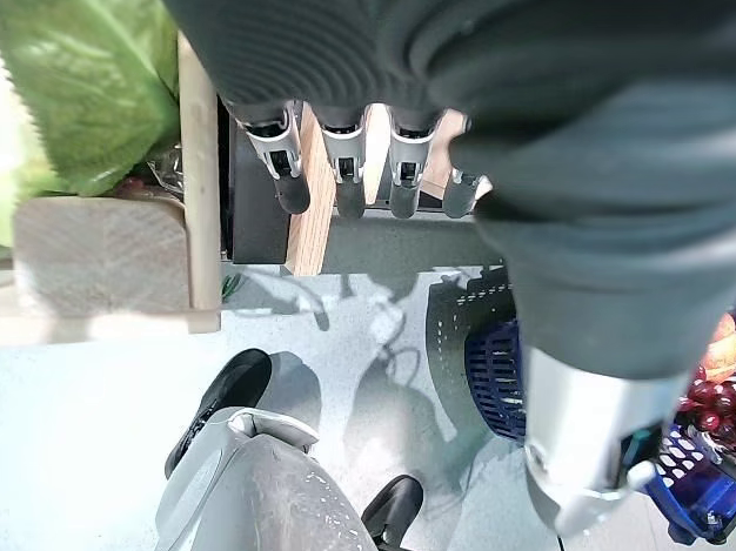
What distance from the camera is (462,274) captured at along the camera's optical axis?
2.514 ft

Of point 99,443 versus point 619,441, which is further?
point 99,443

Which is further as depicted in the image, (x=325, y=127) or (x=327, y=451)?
(x=327, y=451)

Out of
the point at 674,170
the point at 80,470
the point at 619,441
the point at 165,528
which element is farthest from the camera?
the point at 80,470

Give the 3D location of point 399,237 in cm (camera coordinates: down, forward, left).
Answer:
(-7.3, 73.1, -6.1)

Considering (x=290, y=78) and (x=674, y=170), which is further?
(x=290, y=78)

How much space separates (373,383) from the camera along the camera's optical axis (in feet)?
2.18

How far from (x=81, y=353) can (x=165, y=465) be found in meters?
0.20

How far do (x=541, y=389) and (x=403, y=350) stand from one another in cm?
63.6

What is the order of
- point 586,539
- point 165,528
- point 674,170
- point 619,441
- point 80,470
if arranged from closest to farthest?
point 674,170 → point 619,441 → point 165,528 → point 80,470 → point 586,539

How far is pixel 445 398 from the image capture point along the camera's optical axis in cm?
70.7

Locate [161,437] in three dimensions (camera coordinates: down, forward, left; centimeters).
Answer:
(23.9, 53.5, 30.2)

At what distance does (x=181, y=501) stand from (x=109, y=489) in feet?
1.26

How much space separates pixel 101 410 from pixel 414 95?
24.78 inches

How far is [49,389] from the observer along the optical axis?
504 mm

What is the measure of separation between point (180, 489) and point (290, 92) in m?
0.29

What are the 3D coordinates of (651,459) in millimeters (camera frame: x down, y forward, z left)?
(39, 75, -60)

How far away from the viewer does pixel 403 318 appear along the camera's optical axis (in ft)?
2.33

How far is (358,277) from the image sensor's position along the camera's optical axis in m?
0.68

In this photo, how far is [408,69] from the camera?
63mm

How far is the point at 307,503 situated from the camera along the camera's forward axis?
0.565ft

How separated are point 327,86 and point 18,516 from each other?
0.69 meters

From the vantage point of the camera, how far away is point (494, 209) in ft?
0.21
